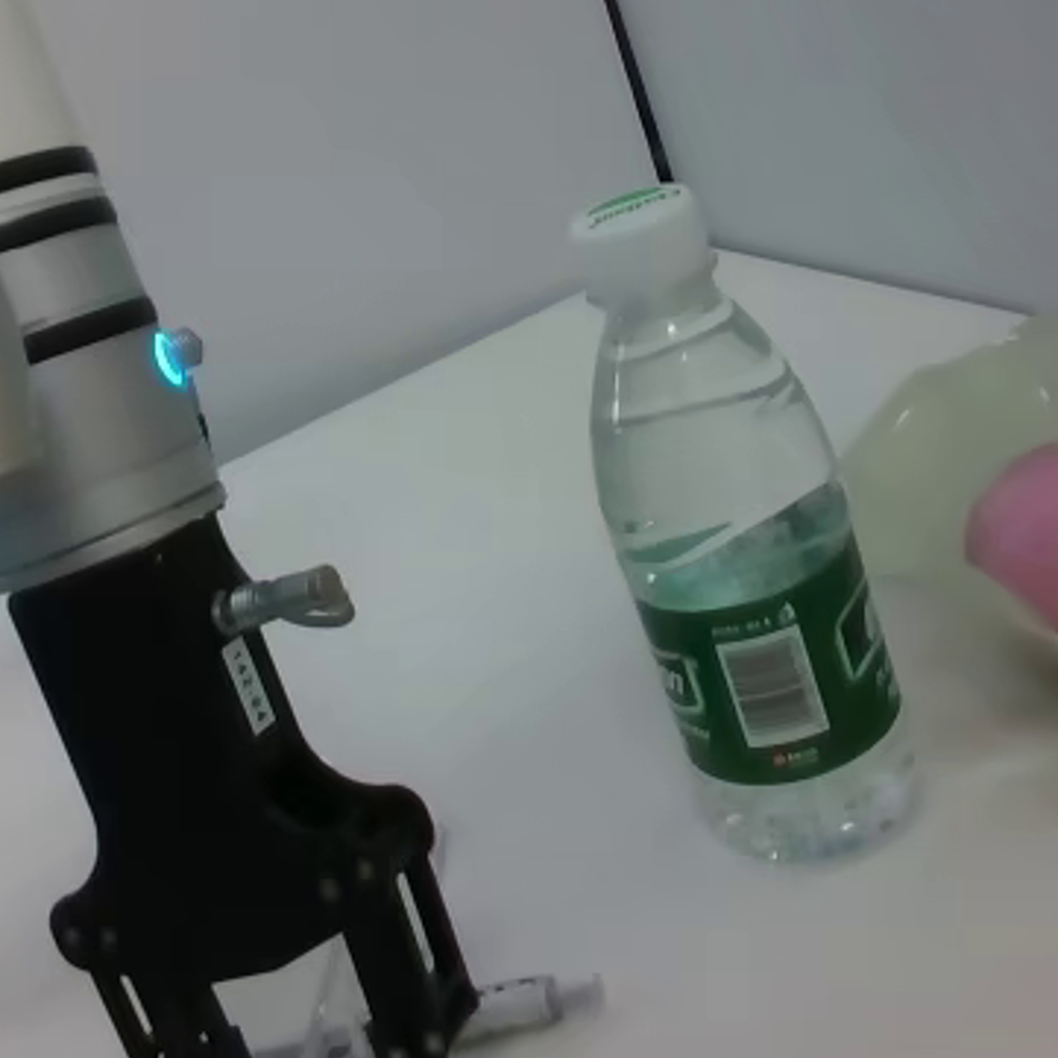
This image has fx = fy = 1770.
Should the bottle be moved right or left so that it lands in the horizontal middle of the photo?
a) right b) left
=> b
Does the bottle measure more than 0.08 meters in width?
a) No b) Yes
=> a
